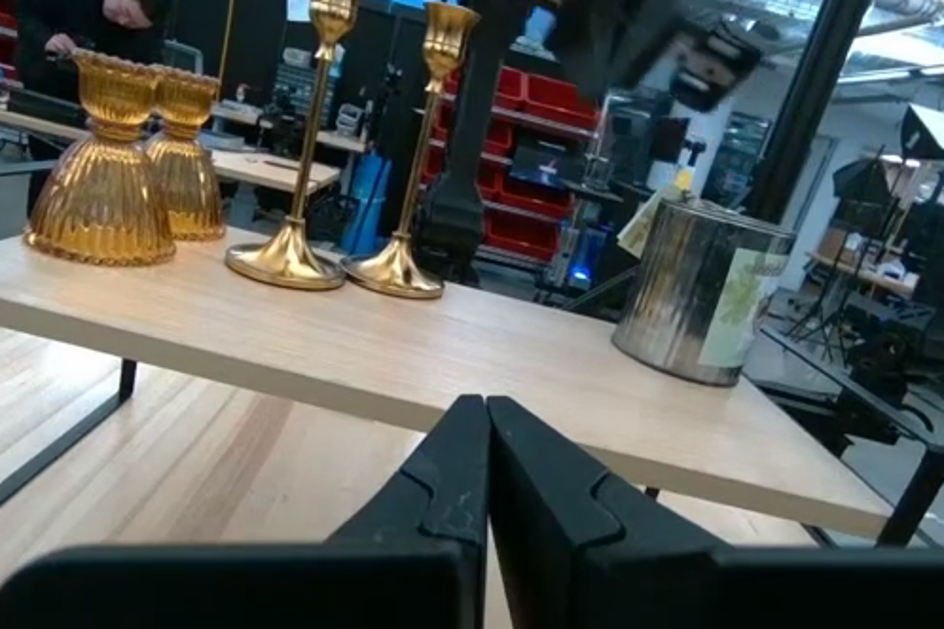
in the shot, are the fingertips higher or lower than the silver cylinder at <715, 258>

lower

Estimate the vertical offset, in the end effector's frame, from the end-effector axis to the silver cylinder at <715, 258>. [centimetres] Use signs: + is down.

+2.3

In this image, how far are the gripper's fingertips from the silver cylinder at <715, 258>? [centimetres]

26.0

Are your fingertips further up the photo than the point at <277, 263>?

no

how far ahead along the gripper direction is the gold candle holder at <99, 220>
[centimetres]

19.0

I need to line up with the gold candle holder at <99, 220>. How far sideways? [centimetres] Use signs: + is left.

+16.8

